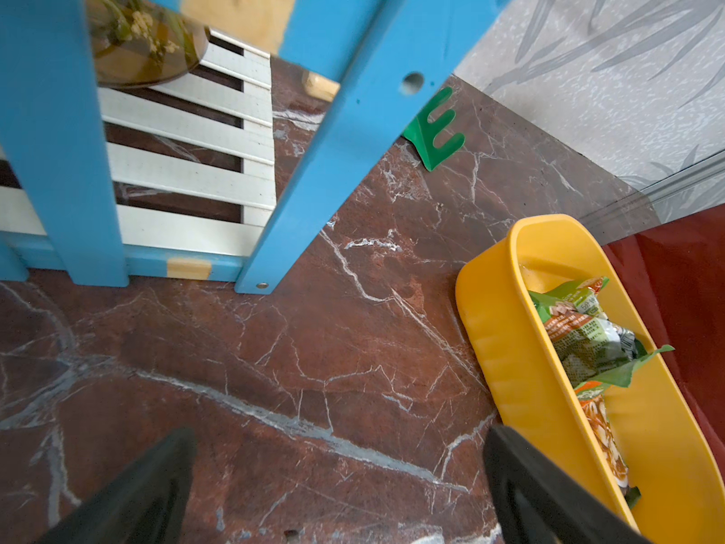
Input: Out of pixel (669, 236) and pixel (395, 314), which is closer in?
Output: pixel (395, 314)
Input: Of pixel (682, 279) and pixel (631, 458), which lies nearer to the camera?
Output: pixel (631, 458)
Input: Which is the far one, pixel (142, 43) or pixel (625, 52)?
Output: pixel (625, 52)
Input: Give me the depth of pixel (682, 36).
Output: around 19.2 in
